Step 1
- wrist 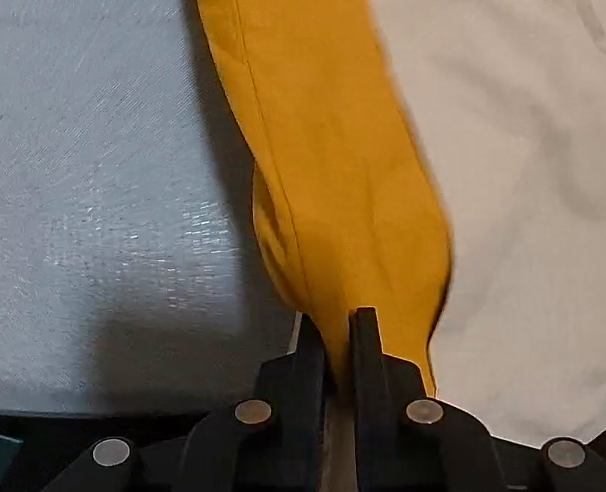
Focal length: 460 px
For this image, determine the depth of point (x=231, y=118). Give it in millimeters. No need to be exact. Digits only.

196

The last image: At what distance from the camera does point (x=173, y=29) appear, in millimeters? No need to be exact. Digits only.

192

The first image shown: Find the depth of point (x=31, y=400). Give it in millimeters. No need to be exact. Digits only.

168

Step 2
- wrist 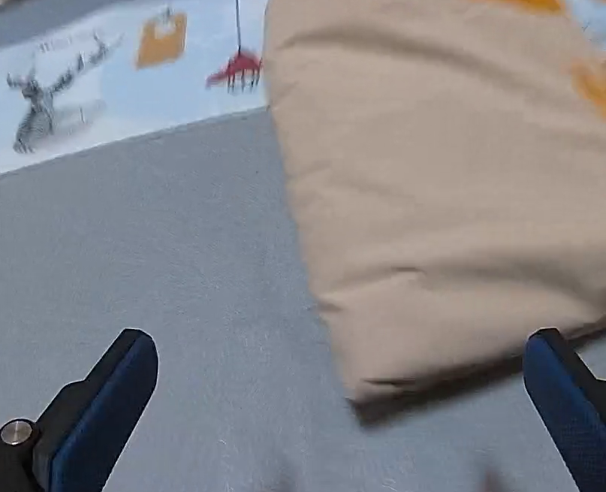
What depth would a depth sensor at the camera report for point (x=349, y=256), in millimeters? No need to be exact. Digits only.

215

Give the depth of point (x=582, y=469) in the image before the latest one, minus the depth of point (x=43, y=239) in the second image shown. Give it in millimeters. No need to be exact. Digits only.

-279

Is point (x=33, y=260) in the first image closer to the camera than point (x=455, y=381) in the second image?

yes

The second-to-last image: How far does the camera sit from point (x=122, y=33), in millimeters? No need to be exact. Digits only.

186

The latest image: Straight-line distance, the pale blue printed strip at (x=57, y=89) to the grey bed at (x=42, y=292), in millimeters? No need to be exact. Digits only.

284

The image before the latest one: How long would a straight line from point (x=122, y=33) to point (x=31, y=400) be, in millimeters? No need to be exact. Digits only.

168

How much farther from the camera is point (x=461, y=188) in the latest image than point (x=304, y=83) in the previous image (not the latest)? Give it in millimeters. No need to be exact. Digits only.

50

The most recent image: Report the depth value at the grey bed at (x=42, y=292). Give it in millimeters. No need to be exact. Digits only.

311

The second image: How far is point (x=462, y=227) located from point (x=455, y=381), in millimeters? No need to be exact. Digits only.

91

